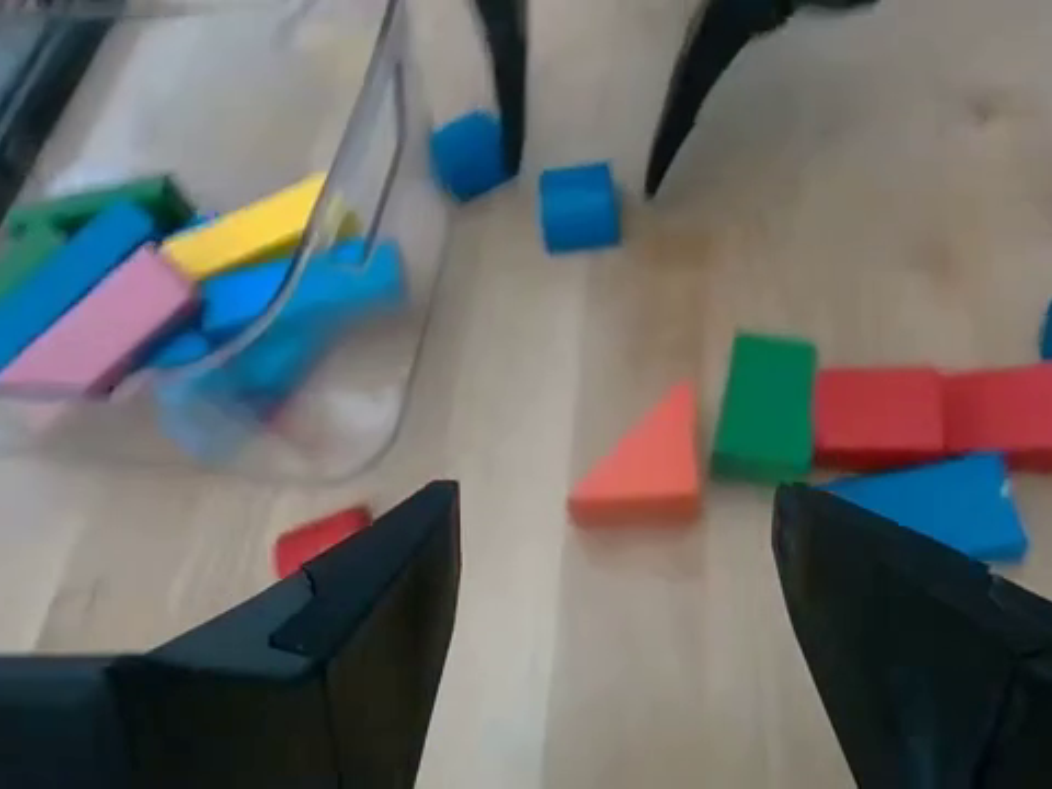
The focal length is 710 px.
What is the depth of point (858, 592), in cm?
8.2
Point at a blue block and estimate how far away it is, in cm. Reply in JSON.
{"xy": [117, 231], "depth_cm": 29.0}
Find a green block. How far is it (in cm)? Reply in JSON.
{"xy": [763, 415], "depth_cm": 23.2}
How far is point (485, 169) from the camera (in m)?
0.311
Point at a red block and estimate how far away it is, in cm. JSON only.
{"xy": [877, 402], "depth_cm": 22.4}
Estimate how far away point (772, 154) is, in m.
0.305
